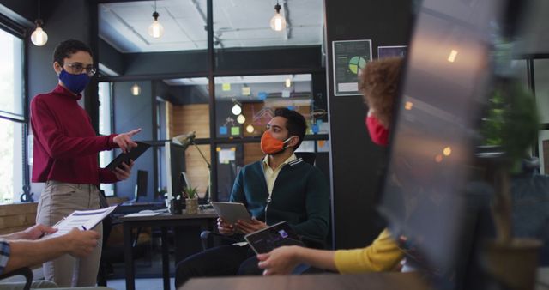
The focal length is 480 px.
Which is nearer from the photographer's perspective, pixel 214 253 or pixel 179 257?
pixel 214 253

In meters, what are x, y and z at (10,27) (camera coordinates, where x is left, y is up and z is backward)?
(2.36, 1.06, -4.31)

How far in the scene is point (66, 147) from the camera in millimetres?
2270

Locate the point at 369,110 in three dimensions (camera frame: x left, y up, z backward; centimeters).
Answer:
(-22, 8, -114)

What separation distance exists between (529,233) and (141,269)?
493cm

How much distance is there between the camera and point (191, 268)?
7.84 ft

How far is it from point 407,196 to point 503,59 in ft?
0.97

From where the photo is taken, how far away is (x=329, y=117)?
4.09m

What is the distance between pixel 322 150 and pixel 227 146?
950 mm

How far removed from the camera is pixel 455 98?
1.88ft

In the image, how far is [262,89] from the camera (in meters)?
4.82

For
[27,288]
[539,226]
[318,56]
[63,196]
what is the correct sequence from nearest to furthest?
[539,226]
[27,288]
[63,196]
[318,56]

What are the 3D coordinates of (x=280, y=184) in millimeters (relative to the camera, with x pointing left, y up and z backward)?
(-35, -214, -2641)

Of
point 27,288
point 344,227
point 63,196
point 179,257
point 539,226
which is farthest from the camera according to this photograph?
point 344,227

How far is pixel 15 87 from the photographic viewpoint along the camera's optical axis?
4.42m

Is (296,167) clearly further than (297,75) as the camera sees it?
No

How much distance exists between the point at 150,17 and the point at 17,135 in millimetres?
1923

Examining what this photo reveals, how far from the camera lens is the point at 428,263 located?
651 mm

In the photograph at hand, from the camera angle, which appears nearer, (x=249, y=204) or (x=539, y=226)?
(x=539, y=226)

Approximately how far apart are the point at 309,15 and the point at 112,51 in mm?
2288

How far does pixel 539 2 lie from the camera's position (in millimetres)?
479

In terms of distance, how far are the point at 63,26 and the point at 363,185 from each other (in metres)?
3.13

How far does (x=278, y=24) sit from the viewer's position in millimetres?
4543
